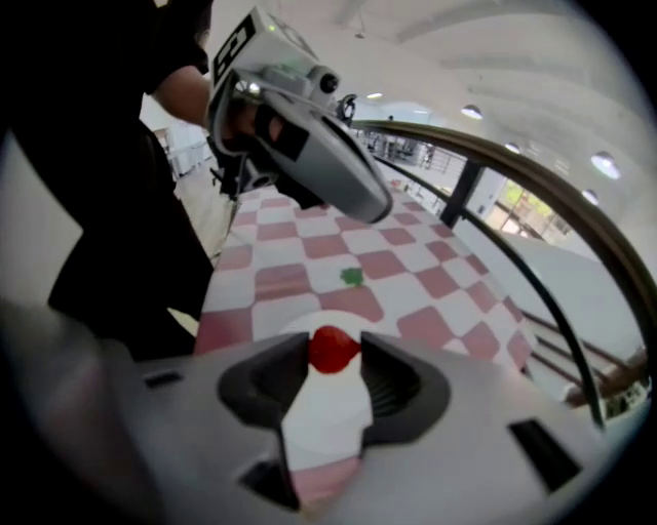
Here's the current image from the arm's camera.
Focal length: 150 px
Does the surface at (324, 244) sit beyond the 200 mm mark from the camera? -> yes
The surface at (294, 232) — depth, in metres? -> The surface at (294, 232) lies at roughly 0.332 m from the camera.
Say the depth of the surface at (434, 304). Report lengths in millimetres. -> The surface at (434, 304) sits 227 mm from the camera.
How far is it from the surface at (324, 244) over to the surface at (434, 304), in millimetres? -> Taking depth into account, the surface at (324, 244) and the surface at (434, 304) are 230 mm apart.
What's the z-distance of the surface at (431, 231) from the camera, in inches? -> The estimated depth of the surface at (431, 231) from the camera is 15.2 in.
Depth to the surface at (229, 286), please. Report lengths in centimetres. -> The z-distance from the camera to the surface at (229, 286) is 21.8 cm.
